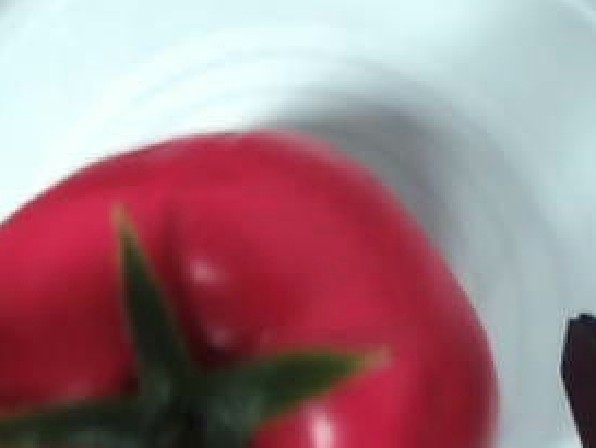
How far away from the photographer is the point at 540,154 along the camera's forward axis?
7.02 inches

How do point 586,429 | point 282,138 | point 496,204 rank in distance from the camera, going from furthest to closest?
point 496,204 > point 282,138 > point 586,429

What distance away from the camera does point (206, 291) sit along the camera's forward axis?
5.17 inches

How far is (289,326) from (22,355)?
36mm

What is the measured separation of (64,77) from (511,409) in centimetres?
10.4

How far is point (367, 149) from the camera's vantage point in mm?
184

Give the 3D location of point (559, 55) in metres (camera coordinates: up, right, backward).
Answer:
(0.030, 0.046, -0.176)

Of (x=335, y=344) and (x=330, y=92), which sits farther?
(x=330, y=92)

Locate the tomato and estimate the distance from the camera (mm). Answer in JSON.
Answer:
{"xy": [208, 385], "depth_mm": 129}

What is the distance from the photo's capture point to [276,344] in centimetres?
13.0

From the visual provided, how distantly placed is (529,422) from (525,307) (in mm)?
20

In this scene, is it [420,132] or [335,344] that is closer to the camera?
[335,344]

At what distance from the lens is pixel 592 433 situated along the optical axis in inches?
4.73

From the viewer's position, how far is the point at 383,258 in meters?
0.137

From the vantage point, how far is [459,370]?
0.139m

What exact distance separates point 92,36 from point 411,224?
0.080 meters

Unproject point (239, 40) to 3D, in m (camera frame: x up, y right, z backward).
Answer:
(0.035, -0.011, -0.186)

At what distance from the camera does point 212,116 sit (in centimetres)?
18.8
